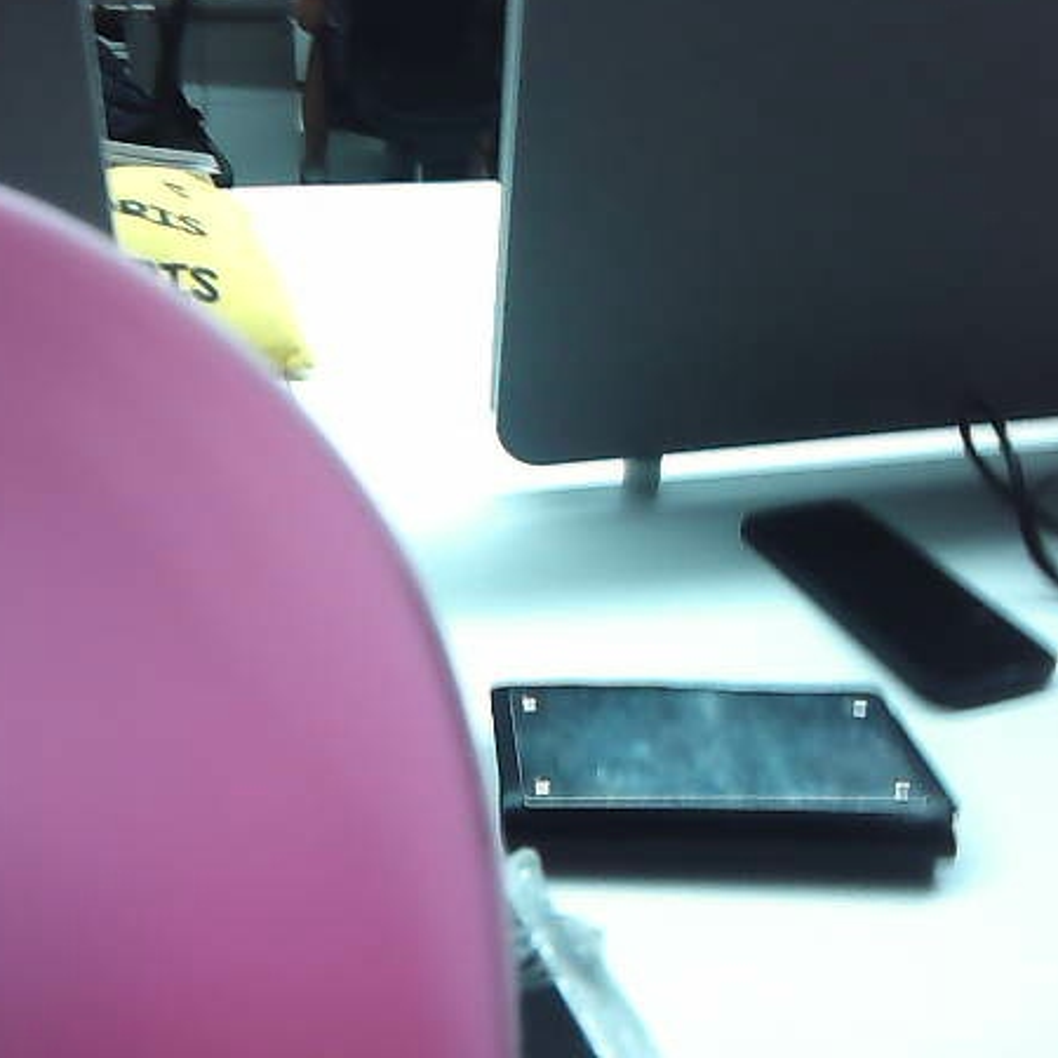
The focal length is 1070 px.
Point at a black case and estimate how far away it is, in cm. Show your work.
Pixel: (744, 781)
Edges: (500, 777), (940, 783)
Size in the image = sqrt((940 - 500)**2 + (783 - 777)**2) = 440 px
Physical size ~ 16.8 cm
Distance = focal length * physical size / size in the image = 1070 * 16.8 / 440 = 40.9 cm
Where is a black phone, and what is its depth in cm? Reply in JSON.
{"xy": [965, 657], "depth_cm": 50.5}
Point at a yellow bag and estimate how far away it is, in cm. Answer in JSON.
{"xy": [179, 224], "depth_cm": 81.6}
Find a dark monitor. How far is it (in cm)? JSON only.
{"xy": [838, 182], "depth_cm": 59.3}
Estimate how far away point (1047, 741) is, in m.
0.47
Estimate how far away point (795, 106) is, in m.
0.57
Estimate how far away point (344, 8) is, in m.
2.85
